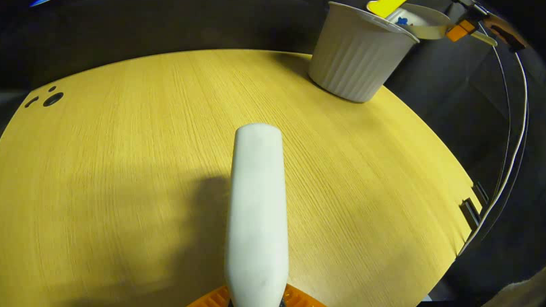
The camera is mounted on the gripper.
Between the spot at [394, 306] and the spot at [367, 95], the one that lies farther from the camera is the spot at [367, 95].
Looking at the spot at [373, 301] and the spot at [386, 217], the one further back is the spot at [386, 217].
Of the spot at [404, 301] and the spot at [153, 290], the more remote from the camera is the spot at [404, 301].
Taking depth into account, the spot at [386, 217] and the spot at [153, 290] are twenty-seven centimetres apart.
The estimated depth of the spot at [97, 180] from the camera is sixteen centimetres.
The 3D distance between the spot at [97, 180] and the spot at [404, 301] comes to thirty-seven centimetres.
